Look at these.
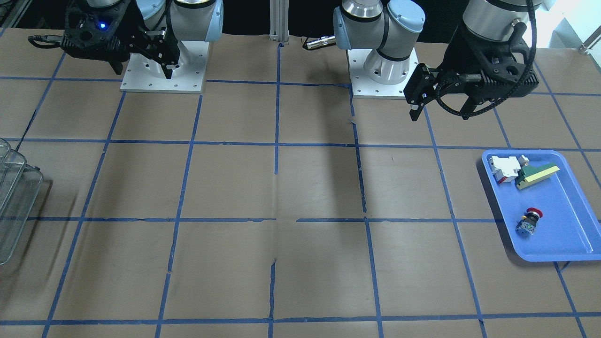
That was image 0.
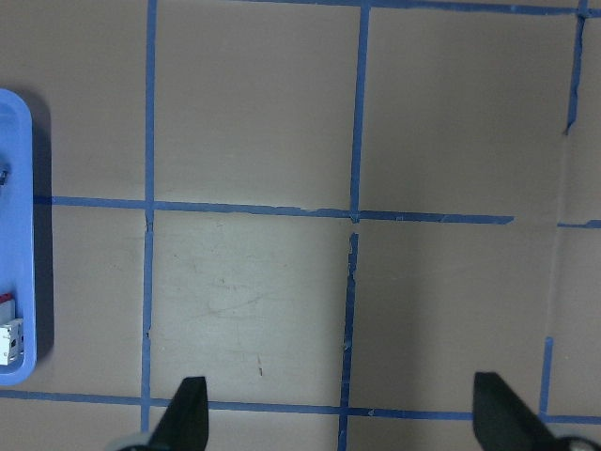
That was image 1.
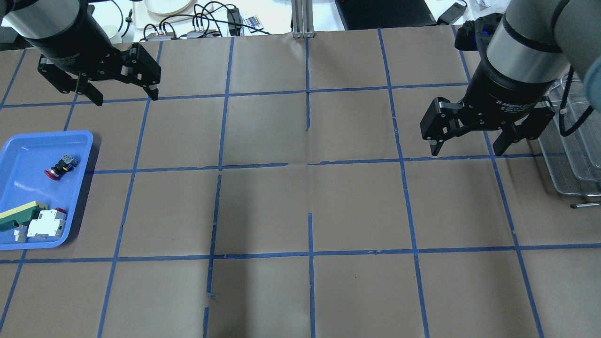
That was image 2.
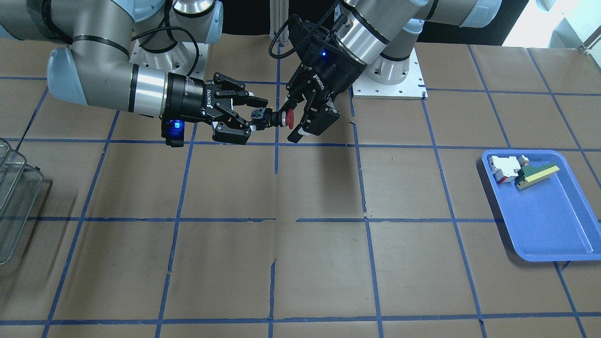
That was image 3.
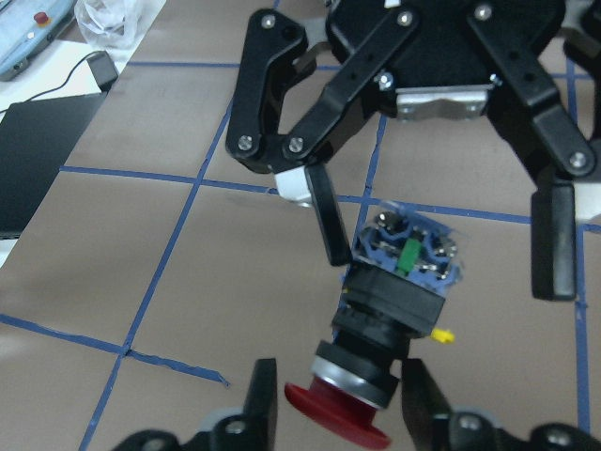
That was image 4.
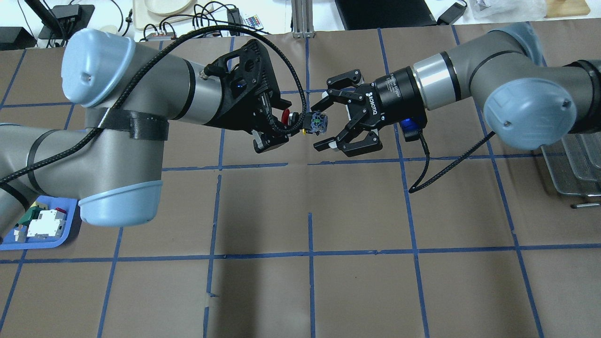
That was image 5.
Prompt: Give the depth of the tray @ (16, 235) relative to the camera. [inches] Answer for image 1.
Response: Close to 20.0 inches.

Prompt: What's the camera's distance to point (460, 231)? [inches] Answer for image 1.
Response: I'd say 20.1 inches.

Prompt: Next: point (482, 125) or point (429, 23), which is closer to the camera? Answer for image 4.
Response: Point (429, 23) is closest.

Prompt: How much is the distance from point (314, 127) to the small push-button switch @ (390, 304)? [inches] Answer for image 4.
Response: roughly 2.6 inches

